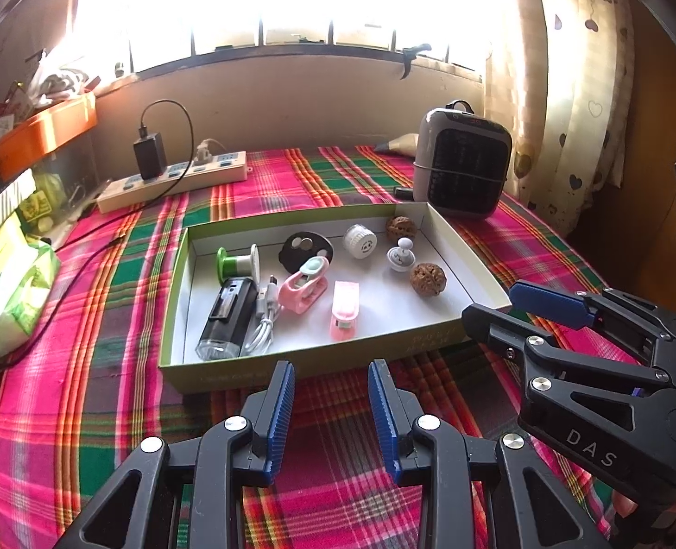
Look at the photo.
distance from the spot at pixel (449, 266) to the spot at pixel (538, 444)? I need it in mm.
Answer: approx 179 millimeters
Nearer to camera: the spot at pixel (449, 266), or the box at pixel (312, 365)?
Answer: It looks like the box at pixel (312, 365) is nearer.
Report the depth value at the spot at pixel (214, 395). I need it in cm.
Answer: About 15.5 centimeters from the camera.
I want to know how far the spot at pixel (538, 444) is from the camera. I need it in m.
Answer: Roughly 0.133 meters from the viewpoint.
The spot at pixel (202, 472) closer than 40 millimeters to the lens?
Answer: no
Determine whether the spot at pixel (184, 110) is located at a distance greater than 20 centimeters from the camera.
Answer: yes
